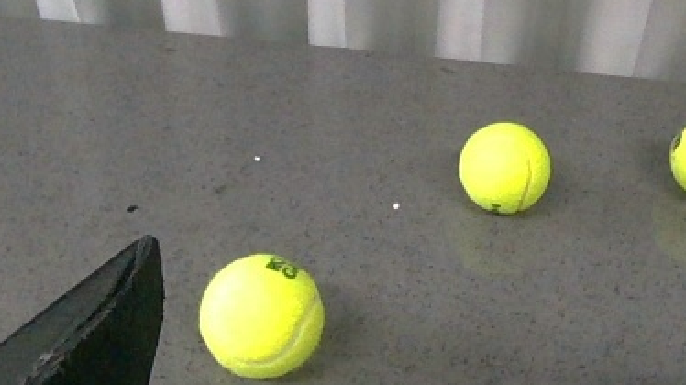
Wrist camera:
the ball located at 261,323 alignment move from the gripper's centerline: 2.9 inches left and 8.4 inches down.
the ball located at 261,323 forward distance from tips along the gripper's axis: 7.7 inches.
